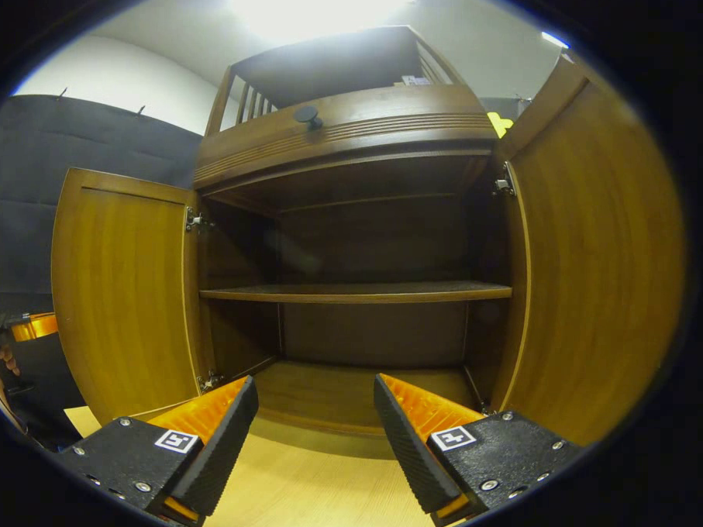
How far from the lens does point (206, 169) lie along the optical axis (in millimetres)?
405

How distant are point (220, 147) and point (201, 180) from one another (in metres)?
0.088

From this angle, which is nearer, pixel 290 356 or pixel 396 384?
pixel 396 384

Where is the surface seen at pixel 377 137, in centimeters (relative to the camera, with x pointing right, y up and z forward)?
(4.5, 21.1, 32.7)

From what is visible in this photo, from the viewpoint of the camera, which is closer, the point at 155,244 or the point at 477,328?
the point at 155,244

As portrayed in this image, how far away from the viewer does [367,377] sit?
1.939 feet

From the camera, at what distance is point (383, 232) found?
0.645 meters

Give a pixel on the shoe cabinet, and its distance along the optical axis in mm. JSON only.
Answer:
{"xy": [352, 239], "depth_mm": 663}

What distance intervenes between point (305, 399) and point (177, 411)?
466 millimetres

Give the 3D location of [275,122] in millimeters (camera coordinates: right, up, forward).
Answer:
(-129, 298, 374)

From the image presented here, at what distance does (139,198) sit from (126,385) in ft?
1.239

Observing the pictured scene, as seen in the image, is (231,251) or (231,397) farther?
(231,251)

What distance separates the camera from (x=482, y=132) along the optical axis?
0.289 m

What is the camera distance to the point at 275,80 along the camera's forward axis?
0.625 meters

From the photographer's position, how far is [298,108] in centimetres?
36.7

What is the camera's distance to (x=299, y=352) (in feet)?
2.388

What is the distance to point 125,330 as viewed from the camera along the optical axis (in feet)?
0.877

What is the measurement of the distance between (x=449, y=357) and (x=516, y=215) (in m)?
0.513
